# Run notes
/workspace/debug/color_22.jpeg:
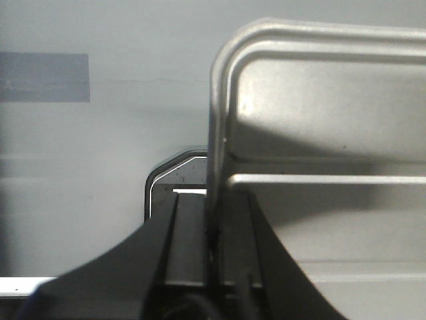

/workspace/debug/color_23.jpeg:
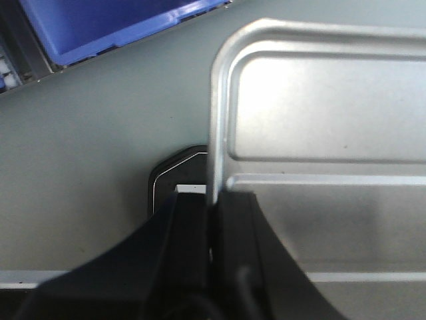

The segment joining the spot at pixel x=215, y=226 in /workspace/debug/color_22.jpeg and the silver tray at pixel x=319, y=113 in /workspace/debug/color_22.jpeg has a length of 2.7 in.
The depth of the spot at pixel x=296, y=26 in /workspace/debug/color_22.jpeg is 4.8 in.
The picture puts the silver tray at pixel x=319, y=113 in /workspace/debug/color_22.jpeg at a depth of 5.5 in.
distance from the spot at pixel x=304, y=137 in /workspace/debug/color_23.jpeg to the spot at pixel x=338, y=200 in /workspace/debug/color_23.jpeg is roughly 1.5 in
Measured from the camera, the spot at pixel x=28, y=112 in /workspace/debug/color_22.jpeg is 37.9 in away.
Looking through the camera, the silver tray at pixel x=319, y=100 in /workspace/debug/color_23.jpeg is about 5.3 in away.
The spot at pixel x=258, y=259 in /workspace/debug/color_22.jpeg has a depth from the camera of 3.3 in.
